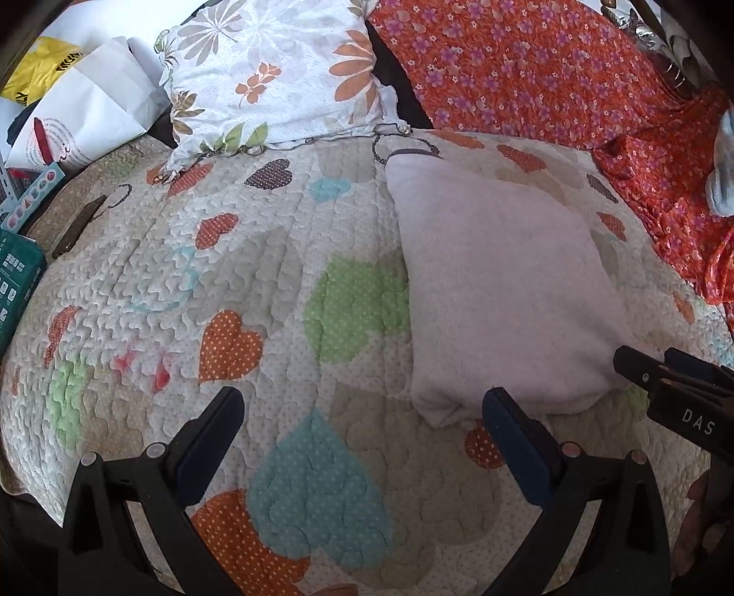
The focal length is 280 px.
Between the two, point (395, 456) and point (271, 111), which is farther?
point (271, 111)

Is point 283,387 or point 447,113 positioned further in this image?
point 447,113

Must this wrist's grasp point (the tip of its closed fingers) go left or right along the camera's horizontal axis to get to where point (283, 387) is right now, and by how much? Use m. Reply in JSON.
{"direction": "left", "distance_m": 0.051}

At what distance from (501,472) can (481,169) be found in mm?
361

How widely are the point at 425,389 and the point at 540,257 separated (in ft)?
0.458

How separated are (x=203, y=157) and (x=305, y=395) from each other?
474 mm

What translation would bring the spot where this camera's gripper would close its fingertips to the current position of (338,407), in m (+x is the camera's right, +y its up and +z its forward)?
(-0.015, -0.026, 0.031)

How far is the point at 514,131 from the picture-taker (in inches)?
17.69

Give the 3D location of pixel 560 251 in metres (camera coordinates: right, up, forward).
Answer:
(0.162, 0.045, 0.188)

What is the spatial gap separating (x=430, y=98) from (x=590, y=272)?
0.448 m

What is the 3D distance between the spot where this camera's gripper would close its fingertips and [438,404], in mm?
39

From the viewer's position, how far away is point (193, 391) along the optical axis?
0.166 metres

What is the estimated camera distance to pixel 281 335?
195mm

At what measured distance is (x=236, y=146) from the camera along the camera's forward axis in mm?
379

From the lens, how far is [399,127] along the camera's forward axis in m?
0.403

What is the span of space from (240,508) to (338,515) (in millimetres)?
58

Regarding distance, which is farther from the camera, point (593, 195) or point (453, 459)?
point (593, 195)

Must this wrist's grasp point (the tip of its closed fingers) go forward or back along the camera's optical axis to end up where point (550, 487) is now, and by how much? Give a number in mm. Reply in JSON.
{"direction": "back", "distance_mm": 79}

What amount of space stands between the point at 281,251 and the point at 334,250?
0.167 feet

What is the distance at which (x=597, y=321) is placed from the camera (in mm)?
155

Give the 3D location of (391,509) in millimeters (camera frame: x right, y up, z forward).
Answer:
(15, -110, 123)

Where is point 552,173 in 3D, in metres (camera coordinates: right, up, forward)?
(0.306, 0.215, 0.343)

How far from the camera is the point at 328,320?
20.2cm

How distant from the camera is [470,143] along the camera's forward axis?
0.385m

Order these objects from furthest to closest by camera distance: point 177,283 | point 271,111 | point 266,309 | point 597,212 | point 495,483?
point 271,111
point 597,212
point 177,283
point 266,309
point 495,483

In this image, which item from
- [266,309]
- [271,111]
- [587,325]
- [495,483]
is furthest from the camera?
[271,111]

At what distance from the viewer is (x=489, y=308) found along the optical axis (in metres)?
0.143
